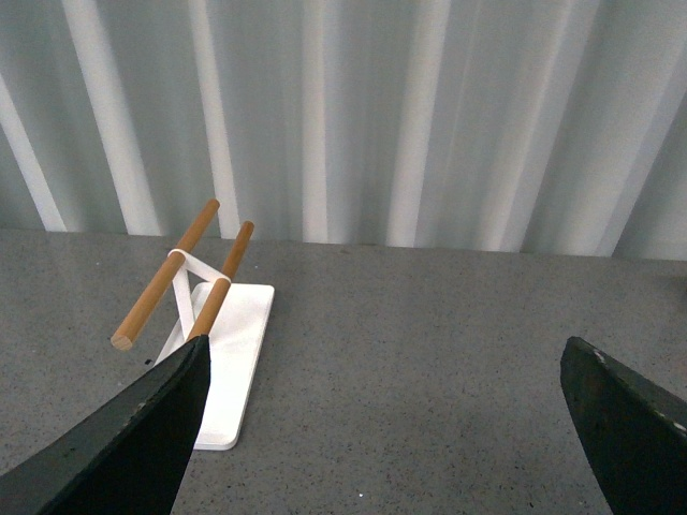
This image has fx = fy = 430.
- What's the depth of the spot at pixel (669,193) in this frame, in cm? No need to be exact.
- about 66 cm
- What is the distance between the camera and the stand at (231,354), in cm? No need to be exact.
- about 47 cm
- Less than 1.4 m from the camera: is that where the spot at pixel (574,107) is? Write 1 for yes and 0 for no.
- 1
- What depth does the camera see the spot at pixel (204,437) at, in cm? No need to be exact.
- about 38 cm
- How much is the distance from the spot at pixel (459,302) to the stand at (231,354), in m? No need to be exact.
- about 0.31 m
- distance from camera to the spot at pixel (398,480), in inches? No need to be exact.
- about 14 in
